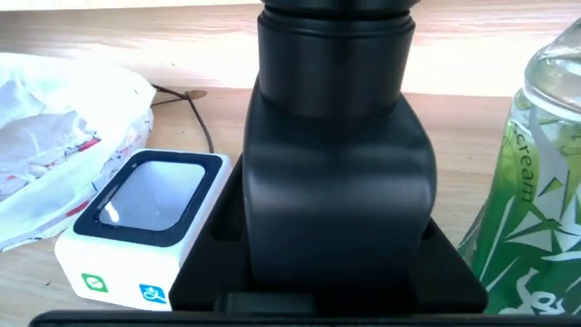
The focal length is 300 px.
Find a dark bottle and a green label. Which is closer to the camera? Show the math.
Dark bottle: at (339, 160), depth ≈ 5.7 cm
Green label: at (93, 281), depth ≈ 21.2 cm
Compare the depths: 5.7 < 21.2
Closer to the camera: dark bottle
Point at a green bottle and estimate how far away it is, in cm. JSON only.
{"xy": [521, 242], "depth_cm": 13.4}
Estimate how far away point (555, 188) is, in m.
0.113
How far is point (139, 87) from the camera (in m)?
0.428
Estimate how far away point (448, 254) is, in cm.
7.8
